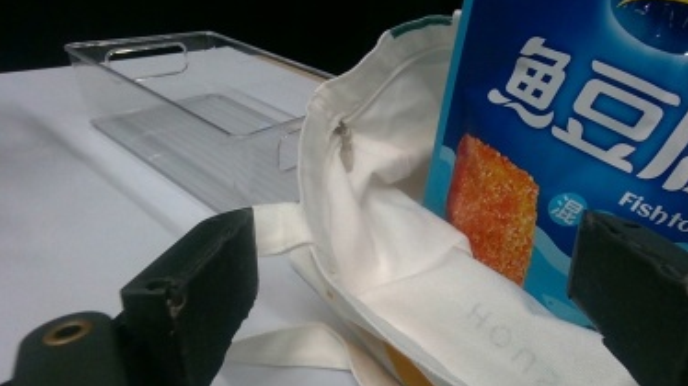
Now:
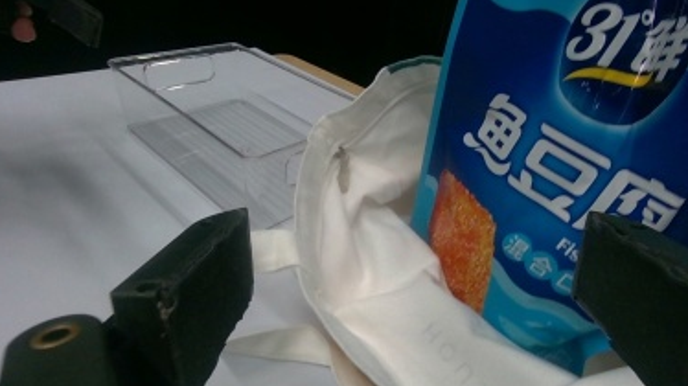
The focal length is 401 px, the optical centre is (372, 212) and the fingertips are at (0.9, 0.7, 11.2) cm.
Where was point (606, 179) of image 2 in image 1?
[675, 118]
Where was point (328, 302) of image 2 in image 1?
[349, 287]
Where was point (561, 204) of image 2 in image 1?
[620, 154]
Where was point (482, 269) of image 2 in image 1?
[522, 241]
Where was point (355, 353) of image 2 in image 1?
[399, 341]
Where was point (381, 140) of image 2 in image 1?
[385, 115]
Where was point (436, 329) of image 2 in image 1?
[483, 312]
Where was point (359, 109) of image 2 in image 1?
[360, 77]
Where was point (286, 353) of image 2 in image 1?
[294, 358]
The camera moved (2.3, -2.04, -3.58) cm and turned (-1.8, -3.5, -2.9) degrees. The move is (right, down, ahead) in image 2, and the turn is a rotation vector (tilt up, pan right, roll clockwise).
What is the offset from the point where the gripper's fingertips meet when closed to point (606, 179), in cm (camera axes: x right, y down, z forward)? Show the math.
In image 1: (675, 118)
Lens distortion: small
Without the rotation = (675, 118) rotated by (1.8, 3.5, 2.9) degrees = (723, 117)
Parallax in x = 723 − 606 = 117 px
Pixels from centre = 723 − 372 = 351 px
Depth = (focal length × move right − pixels from centre × move ahead) ÷ parallax = (401 × 2.3 − 351 × (-3.58)) ÷ 117 = (922.3 − (-1256.58)) ÷ 117 = 2178.88 ÷ 117 = 18.6 cm
Right of the camera = (x − centre x) × depth ÷ focal length = (606 − 372) × 18.6 ÷ 401 = 10.9 cm
Down from the camera = (y − centre y) × depth ÷ focal length = (179 − 212) × 18.6 ÷ 401 = -1.5 cm
From the fingertips = (right, down, depth) − fingertips = (10.9, -1.5, 18.6) − (0.9, 0.7, 11.2) = (10.0, -2.2, 7.4) cm
Would the fingertips close on that exact spot? no
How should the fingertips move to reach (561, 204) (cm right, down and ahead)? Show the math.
In image 1: (620, 154)
Lens distortion: small
Without the rotation = (620, 154) rotated by (1.8, 3.5, 2.9) degrees = (660, 152)
Parallax in x = 660 − 561 = 99 px
Pixels from centre = 660 − 372 = 288 px
Depth = (focal length × move right − pixels from centre × move ahead) ÷ parallax = (401 × 2.3 − 288 × (-3.58)) ÷ 99 = (922.3 − (-1031.04)) ÷ 99 = 1953.34 ÷ 99 = 19.7 cm
Right of the camera = (x − centre x) × depth ÷ focal length = (561 − 372) × 19.7 ÷ 401 = 9.3 cm
Down from the camera = (y − centre y) × depth ÷ focal length = (204 − 212) × 19.7 ÷ 401 = -0.4 cm
From the fingertips = (right, down, depth) − fingertips = (9.3, -0.4, 19.7) − (0.9, 0.7, 11.2) = (8.4, -1.1, 8.5) cm
Would the fingertips close on that exact spot? no
